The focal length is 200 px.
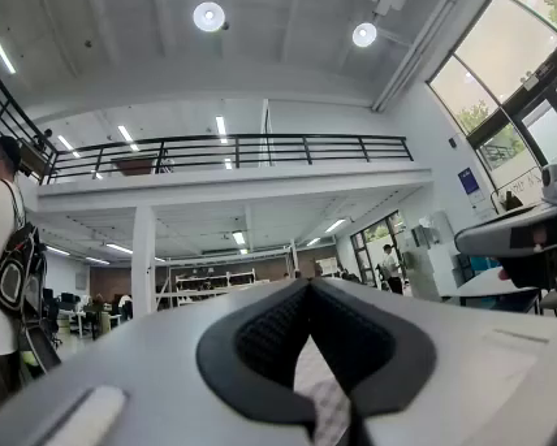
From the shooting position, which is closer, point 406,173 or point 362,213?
point 406,173

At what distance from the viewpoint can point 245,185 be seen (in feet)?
9.61

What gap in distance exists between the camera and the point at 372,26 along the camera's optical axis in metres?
2.26

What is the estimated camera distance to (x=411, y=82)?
331.9 cm

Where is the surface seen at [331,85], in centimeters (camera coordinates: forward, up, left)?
(407.1, 349.6, -126.7)

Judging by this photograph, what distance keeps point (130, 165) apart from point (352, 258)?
24.823 feet

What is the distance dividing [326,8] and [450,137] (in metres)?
4.04

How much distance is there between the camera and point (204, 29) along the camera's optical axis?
2.23 meters

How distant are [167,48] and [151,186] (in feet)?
12.37

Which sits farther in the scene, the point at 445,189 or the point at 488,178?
the point at 445,189

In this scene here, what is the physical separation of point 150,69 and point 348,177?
5251 mm

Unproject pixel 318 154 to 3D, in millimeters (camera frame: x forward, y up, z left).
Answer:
(3627, 1353, -765)

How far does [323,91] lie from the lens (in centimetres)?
397.8

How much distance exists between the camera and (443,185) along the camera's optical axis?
3.26 m

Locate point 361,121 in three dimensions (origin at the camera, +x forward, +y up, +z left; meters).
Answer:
(4.096, 2.475, -2.005)

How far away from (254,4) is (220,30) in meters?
1.00

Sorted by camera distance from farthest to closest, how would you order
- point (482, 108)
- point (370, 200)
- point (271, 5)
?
point (370, 200) → point (271, 5) → point (482, 108)

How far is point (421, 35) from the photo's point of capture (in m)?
2.13

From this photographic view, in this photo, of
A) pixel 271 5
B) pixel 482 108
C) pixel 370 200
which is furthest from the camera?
pixel 370 200

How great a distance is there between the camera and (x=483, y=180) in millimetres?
2357

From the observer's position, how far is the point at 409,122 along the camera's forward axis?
3748 millimetres

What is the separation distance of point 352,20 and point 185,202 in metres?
5.22

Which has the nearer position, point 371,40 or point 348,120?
point 371,40
